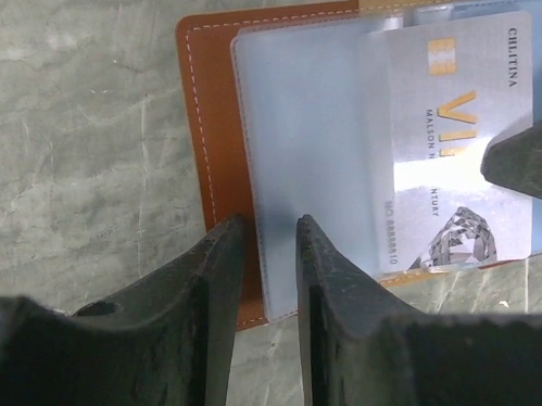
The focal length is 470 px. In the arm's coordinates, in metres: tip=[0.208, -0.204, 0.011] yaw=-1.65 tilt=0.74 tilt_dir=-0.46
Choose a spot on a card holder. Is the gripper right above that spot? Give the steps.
Card holder: at (292, 59)
Spot straight below the gripper: (263, 218)
Gap right in the image ≈ 0.008 m
Gap up in the image ≈ 0.051 m
Image right, in the arm's axes = (cos(yaw), sin(yaw)) = (cos(-1.65), sin(-1.65)) = (-0.079, -0.997)
Image up, in the arm's axes = (-sin(yaw), cos(yaw)) = (0.997, -0.079)
Move = gap right * image right + gap up * image up = 0.008 * (-0.079, -0.997) + 0.051 * (0.997, -0.079) = (0.050, -0.012) m
Target = tip + move = (0.208, -0.204) + (0.050, -0.012) = (0.258, -0.216) m
Distance to move = sqrt(0.050^2 + (-0.012)^2) = 0.051 m
Lined up (within 0.02 m)? 0.051 >= 0.02, so no
